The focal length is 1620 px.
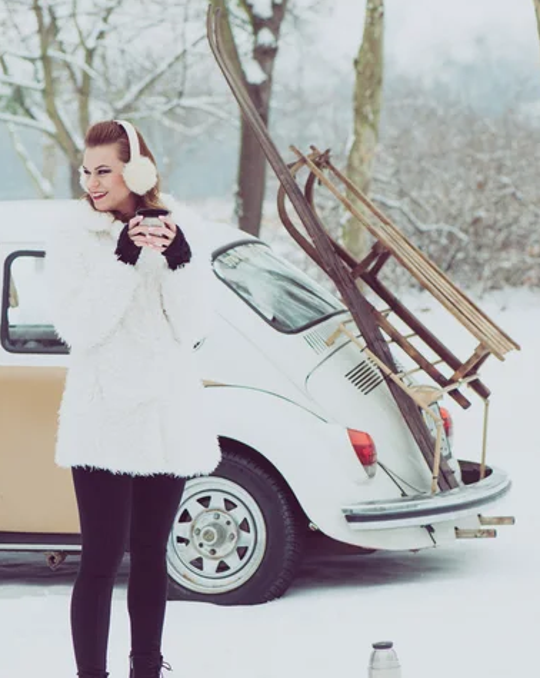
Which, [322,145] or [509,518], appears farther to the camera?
[322,145]

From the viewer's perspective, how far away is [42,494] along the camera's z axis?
7.23 meters

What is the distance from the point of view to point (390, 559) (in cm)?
835

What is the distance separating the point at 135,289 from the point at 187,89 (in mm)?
43644

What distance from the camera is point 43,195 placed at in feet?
130

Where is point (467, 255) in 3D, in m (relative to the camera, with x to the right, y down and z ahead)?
(2.92, -1.23, 23.93)

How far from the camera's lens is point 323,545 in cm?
757

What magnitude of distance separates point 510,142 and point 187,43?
7.52 meters

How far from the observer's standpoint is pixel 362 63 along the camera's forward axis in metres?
17.0

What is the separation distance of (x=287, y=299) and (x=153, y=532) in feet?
9.63

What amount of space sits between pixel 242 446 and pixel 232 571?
549 millimetres

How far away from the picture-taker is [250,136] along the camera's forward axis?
17.4m

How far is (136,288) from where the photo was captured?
478cm

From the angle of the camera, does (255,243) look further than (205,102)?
No

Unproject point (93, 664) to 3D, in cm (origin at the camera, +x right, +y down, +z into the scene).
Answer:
(-53, 98, 485)

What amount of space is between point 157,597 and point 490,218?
19384mm

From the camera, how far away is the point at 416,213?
972 inches

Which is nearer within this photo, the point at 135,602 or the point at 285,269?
the point at 135,602

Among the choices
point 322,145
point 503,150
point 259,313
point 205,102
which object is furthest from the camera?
point 322,145

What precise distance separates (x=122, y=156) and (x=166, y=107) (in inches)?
1039

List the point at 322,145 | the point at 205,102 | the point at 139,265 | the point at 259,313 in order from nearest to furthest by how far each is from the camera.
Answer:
the point at 139,265, the point at 259,313, the point at 205,102, the point at 322,145

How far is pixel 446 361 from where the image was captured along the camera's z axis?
7.88 meters

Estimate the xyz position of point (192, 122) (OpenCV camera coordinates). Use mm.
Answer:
(-3112, -8650, 64928)
